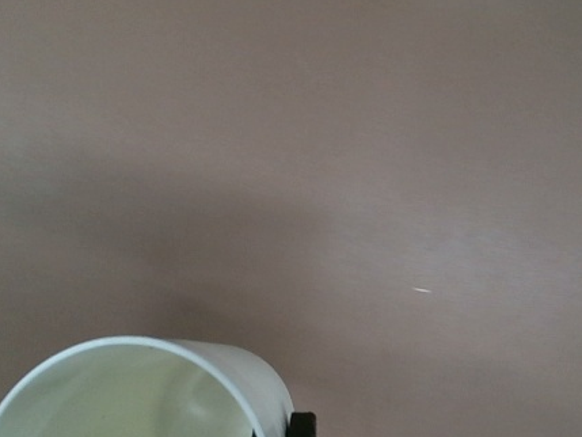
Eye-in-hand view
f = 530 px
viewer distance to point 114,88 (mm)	303
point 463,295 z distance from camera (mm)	285
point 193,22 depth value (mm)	303
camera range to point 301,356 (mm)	288
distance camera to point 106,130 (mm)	302
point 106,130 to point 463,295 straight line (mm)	219
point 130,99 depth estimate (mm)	302
